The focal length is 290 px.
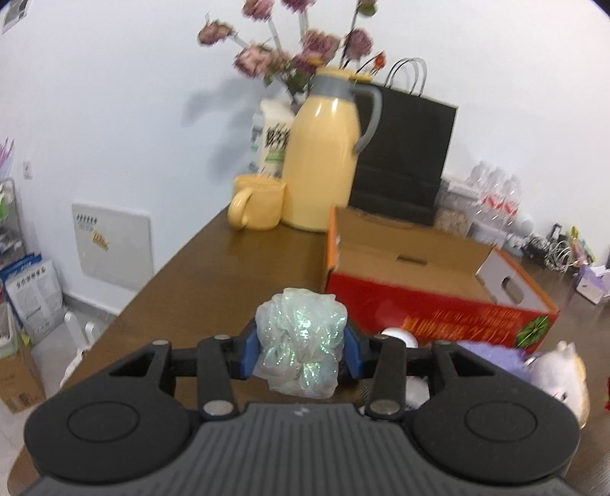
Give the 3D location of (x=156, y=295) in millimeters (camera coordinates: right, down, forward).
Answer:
(-167, 46, 293)

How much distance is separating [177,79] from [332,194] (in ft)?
1.96

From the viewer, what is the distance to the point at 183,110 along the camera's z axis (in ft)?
2.29

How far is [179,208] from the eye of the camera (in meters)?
0.83

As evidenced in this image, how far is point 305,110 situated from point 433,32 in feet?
1.62

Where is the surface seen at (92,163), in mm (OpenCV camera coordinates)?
(-757, -331, 783)

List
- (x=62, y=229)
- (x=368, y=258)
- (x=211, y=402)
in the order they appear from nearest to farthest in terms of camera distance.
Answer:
(x=211, y=402), (x=368, y=258), (x=62, y=229)

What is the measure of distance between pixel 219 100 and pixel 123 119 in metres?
0.35

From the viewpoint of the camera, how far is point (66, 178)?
81.5cm

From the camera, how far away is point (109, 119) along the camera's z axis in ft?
2.35

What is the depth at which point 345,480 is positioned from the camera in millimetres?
38

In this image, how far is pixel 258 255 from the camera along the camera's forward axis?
0.42 meters

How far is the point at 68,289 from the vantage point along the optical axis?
1059mm

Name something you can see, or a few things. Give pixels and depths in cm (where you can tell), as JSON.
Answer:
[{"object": "light tiled floor", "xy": [50, 351]}, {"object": "shimmery plastic wad", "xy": [301, 343], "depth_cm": 13.0}, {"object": "open red box", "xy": [416, 267], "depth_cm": 47.1}, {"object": "pale panel", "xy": [114, 248], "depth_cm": 91.4}]

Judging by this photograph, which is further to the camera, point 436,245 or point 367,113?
point 367,113

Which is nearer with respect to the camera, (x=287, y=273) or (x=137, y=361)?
(x=137, y=361)

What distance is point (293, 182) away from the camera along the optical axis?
0.51m

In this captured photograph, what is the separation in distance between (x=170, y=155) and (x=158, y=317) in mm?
665
